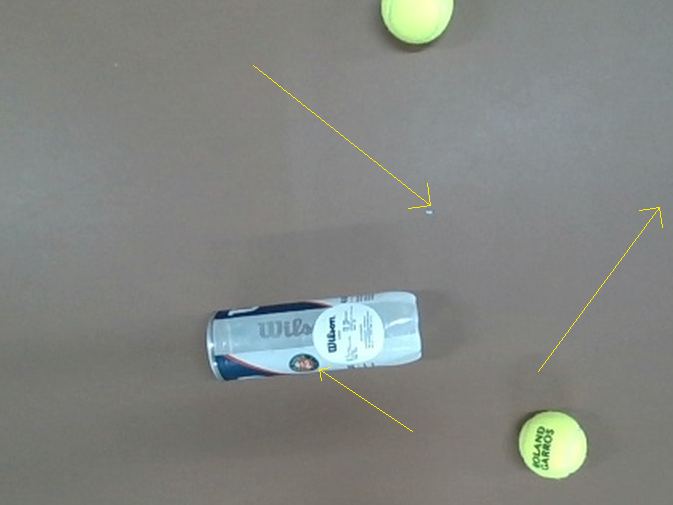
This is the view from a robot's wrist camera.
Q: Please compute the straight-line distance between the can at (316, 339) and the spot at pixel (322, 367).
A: Approximately 34 mm
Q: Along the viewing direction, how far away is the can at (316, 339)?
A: Approximately 610 mm
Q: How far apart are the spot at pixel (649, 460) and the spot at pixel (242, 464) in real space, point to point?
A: Approximately 457 mm
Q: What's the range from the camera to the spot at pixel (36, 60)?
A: Approximately 697 mm
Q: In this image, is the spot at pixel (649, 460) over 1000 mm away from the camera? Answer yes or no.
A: No
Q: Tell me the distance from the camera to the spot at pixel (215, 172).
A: Approximately 683 mm
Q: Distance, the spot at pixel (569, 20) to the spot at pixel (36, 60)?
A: Approximately 558 mm
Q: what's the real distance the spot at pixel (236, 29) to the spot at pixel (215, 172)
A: Approximately 148 mm
